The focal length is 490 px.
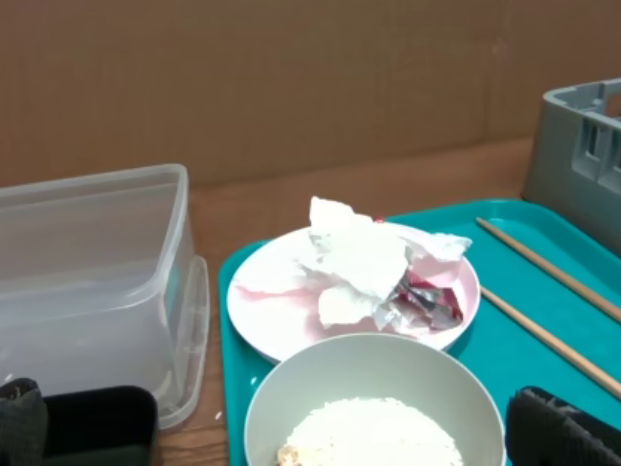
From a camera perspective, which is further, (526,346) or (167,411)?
(526,346)

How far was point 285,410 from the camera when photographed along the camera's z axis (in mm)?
264

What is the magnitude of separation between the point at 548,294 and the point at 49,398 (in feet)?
1.131

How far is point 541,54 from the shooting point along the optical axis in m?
0.605

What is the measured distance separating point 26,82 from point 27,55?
0.029 meters

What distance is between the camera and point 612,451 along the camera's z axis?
2.78 inches

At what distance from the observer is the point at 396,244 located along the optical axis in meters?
0.311

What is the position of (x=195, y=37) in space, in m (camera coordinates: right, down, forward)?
(-0.127, -0.215, 0.526)

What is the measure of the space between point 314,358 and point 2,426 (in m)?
0.208

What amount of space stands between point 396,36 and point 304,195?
0.694 ft

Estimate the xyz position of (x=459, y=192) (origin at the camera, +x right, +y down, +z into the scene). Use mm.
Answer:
(159, -43, 533)

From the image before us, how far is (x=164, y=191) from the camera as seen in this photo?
42.2 cm

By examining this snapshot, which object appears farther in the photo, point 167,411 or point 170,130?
point 170,130

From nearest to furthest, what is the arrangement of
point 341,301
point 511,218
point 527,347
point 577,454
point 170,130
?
point 577,454 < point 341,301 < point 527,347 < point 511,218 < point 170,130

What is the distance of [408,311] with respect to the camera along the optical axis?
322 millimetres

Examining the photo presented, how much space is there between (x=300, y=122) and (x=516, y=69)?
0.896 ft

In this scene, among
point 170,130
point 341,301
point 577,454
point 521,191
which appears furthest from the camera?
point 170,130

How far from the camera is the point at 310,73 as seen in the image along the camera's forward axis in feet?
1.860

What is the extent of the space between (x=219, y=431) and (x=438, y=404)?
130 mm

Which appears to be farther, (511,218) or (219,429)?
(511,218)

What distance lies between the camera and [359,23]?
54.9 centimetres

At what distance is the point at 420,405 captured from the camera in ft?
0.902

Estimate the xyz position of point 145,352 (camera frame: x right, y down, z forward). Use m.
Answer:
(-0.096, 0.069, 0.273)
